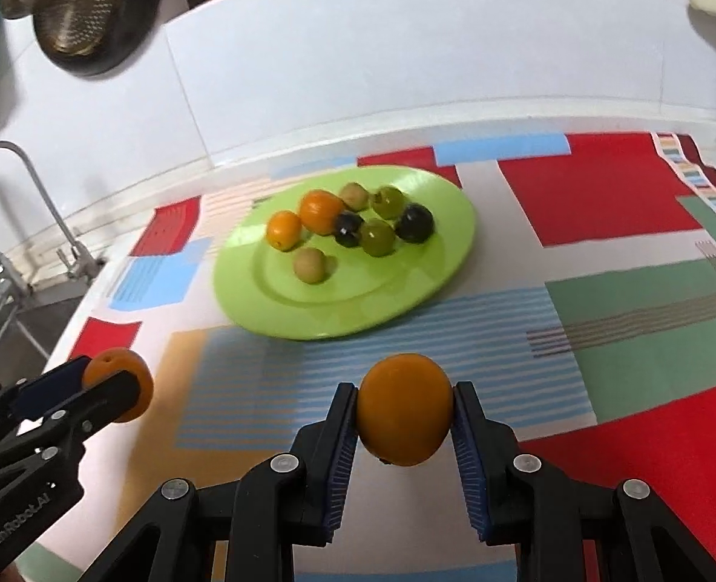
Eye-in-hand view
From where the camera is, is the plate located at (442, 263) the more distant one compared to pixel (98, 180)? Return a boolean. false
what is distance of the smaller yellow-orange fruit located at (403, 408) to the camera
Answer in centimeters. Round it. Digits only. 10
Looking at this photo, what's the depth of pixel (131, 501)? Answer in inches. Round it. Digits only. 7
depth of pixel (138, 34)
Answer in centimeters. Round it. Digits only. 30
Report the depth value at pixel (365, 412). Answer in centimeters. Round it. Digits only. 10
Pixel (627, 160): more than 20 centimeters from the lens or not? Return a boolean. true
